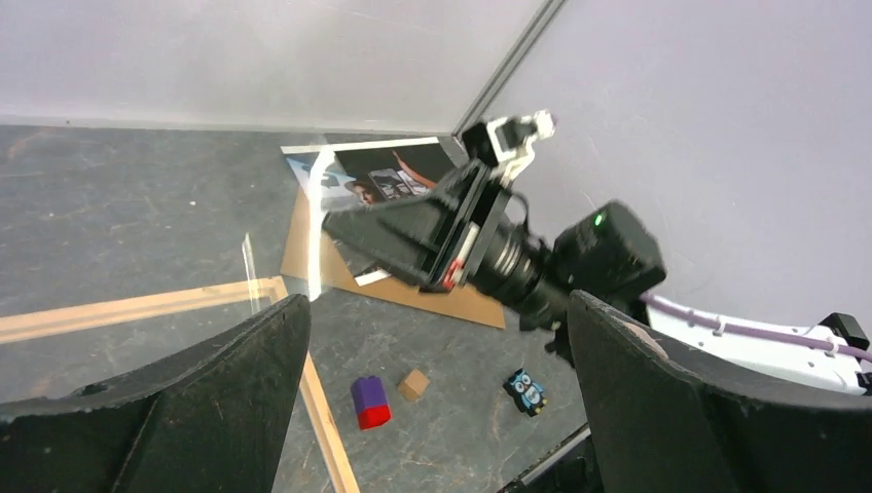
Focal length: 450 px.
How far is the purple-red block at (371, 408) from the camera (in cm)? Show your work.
Physical size ≈ 6.5 cm
Edges: (364, 376), (376, 426)
Apparent size = √((376 - 364)² + (426 - 376)²) = 51 px
Distance from the camera = focal length · physical size / apparent size = 450 · 6.5 / 51 = 57.4 cm
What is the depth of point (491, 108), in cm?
107.5
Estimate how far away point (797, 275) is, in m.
0.682
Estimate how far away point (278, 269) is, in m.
0.653
